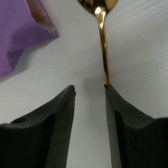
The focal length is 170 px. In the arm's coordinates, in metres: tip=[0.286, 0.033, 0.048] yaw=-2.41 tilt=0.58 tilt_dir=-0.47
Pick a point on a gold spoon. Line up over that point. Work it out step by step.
Gold spoon: pixel (101, 4)
Spot straight below the gripper: (95, 77)
Offset right in the picture ~ 0.007 m
Offset up in the picture ~ 0.069 m
Picture right, in the arm's axes = (cos(yaw), sin(yaw)) = (cos(-2.41), sin(-2.41)) = (-0.744, -0.668)
Picture up, in the arm's axes = (-sin(yaw), cos(yaw)) = (0.668, -0.744)
Move = offset right * picture right + offset up * picture up = 0.007 * (-0.744, -0.668) + 0.069 * (0.668, -0.744) = (0.041, -0.056) m
Target = tip + move = (0.286, 0.033) + (0.041, -0.056) = (0.327, -0.023) m
Length of the move = sqrt(0.041**2 + (-0.056)**2) = 0.069 m
Lined up to begin with (within 0.02 m)? 0.069 >= 0.02, so no
